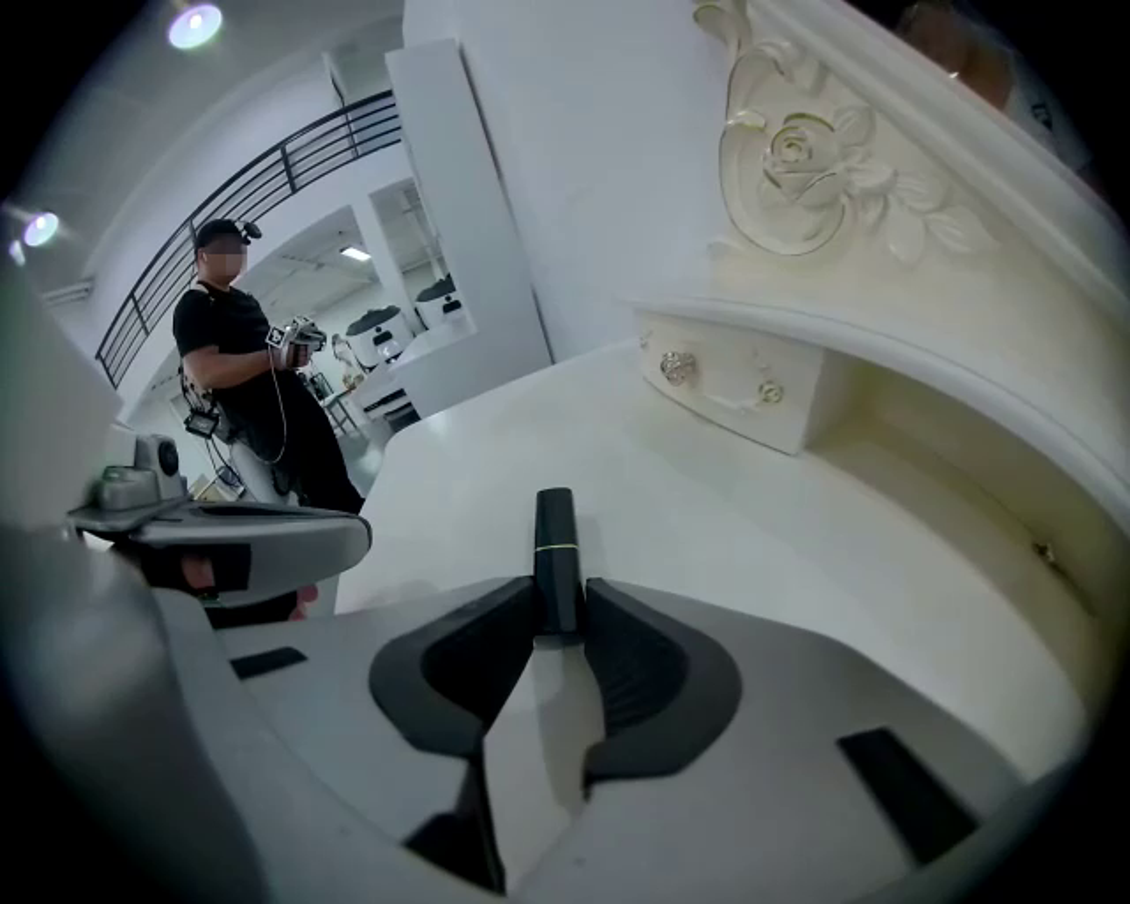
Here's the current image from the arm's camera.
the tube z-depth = 12 cm
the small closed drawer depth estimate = 15 cm
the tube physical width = 2 cm
